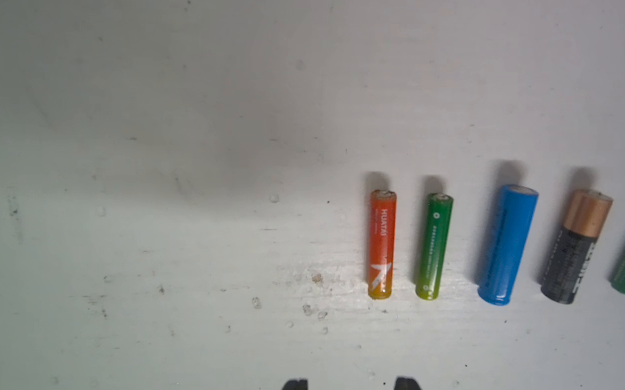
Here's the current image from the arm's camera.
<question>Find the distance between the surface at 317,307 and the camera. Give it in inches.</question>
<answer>5.7 in</answer>
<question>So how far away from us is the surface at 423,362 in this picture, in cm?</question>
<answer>15.9 cm</answer>
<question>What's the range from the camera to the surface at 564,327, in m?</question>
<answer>0.157 m</answer>
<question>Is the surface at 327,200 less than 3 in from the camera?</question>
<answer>no</answer>
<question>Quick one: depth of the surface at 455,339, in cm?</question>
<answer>15.5 cm</answer>
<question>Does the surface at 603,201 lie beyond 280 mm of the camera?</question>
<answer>no</answer>
